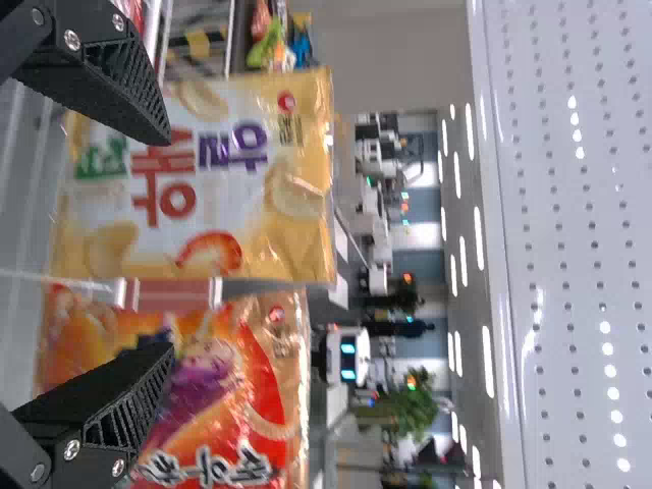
### Where along the depth axis is point [301, 409], counting from the camera? (in m) Reply in plain English.
The estimated depth of point [301, 409] from the camera is 0.303m.

### Straight-line distance, point [614, 170] to point [598, 99]? (in m) Reply in plain English.
From point [614, 170] to point [598, 99] it is 0.066m.

### Report the depth value at point [188, 319]. (in m) Reply in plain English.
The camera sees point [188, 319] at a depth of 0.304m.

### How much distance lies between point [145, 70] and point [73, 233], point to point? (in m) Reply in plain English.
The vector from point [145, 70] to point [73, 233] has a length of 0.235m.

